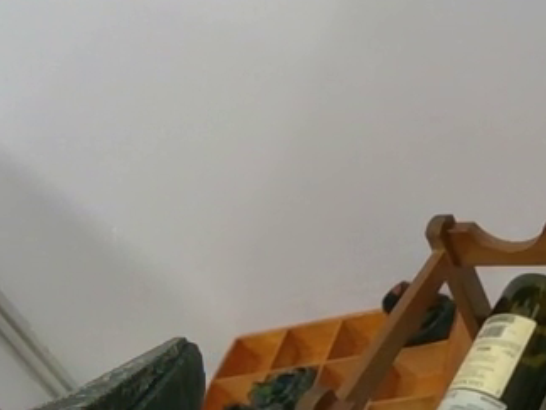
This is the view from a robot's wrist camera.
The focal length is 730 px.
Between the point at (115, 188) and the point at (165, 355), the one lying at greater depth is the point at (115, 188).
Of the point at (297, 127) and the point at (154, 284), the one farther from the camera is the point at (154, 284).
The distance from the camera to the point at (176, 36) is 33.2 inches.
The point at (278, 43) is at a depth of 31.7 inches.
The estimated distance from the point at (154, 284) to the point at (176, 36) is 14.4 inches.
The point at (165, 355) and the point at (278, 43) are 27.5 inches apart.
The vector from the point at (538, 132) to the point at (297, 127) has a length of 10.7 inches.
